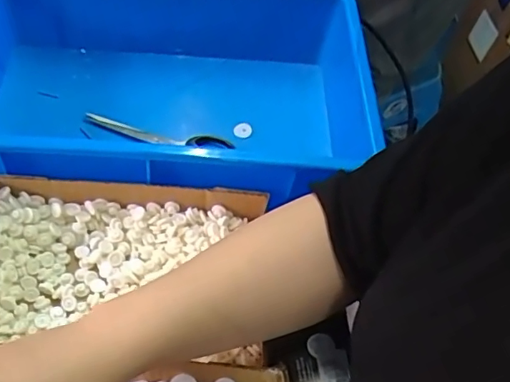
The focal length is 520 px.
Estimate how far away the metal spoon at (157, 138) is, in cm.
58.5
